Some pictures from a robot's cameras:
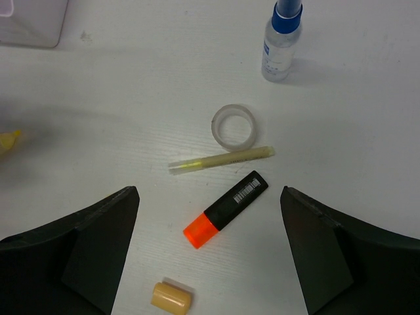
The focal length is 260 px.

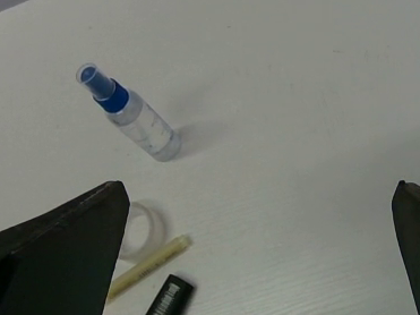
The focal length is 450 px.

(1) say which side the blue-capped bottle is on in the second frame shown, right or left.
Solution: left
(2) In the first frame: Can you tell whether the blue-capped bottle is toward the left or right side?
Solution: right
